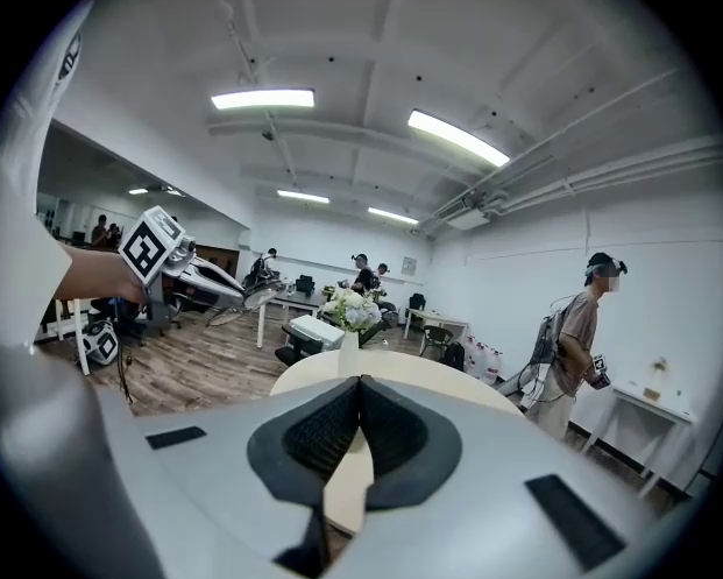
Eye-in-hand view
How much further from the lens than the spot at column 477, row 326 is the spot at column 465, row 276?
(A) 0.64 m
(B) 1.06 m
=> (A) 0.64 m
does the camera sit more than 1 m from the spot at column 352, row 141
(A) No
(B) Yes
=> (B) Yes
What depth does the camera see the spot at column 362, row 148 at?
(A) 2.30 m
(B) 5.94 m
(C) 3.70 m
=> (A) 2.30 m
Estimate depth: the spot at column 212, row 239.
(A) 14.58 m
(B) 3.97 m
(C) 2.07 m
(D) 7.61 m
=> (B) 3.97 m
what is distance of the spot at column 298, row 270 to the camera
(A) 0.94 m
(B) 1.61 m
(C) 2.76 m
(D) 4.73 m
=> (D) 4.73 m
